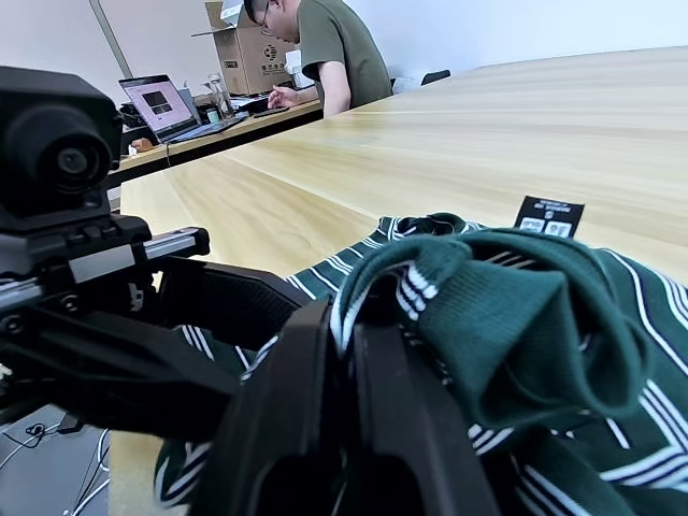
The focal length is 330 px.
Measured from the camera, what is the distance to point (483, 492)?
4.9 cm

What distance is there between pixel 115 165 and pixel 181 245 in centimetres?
4.0

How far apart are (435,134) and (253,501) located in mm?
514

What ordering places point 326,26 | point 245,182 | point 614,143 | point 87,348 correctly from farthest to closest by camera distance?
point 326,26 > point 245,182 > point 614,143 > point 87,348

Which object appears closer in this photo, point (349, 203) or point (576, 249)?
point (576, 249)

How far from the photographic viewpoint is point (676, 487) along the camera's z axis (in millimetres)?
97

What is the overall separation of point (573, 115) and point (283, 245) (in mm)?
391

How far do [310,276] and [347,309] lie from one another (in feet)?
0.55

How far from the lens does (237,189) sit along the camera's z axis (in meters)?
0.50

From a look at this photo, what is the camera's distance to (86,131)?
9.5 cm

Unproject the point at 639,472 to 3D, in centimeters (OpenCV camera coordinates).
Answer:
(9.6, 6.3, 10.4)

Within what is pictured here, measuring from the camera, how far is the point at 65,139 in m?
0.09

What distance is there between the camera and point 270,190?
456 mm

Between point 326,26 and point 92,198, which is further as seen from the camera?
point 326,26

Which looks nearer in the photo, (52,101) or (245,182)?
(52,101)

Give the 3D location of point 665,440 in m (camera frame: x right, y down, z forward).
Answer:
(0.109, 0.055, 0.108)

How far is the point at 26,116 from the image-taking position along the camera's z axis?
3.35 inches

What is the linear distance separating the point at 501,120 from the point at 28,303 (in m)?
0.53

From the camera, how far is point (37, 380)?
0.10 meters

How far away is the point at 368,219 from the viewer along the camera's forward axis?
0.31m

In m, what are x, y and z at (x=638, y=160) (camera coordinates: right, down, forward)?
(0.249, -0.100, 0.275)

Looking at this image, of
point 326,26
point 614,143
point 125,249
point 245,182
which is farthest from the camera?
point 326,26

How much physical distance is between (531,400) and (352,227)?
242 mm
